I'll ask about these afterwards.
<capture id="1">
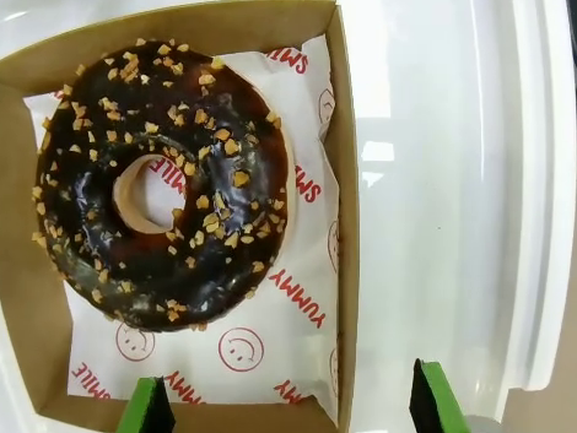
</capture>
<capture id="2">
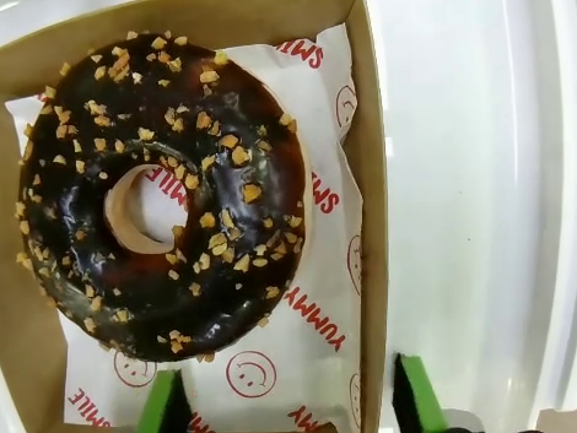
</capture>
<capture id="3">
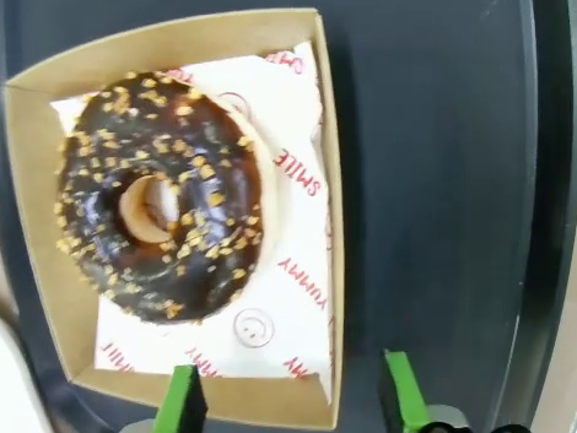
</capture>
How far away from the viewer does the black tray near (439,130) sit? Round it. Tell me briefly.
I'd say 15 centimetres.
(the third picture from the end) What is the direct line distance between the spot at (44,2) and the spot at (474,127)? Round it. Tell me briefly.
Straight line: 17 centimetres.
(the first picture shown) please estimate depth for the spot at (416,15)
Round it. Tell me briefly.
The depth is 14 centimetres.
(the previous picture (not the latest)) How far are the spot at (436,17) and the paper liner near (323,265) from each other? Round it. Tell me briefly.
It comes to 9 centimetres.
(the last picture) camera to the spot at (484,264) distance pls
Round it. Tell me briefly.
The camera is 16 centimetres from the spot at (484,264).
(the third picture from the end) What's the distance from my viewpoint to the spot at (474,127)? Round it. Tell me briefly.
Depth: 14 centimetres.
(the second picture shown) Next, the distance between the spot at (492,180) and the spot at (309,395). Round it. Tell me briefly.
Somewhere around 10 centimetres.
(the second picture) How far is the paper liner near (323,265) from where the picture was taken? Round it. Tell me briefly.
Maybe 14 centimetres.
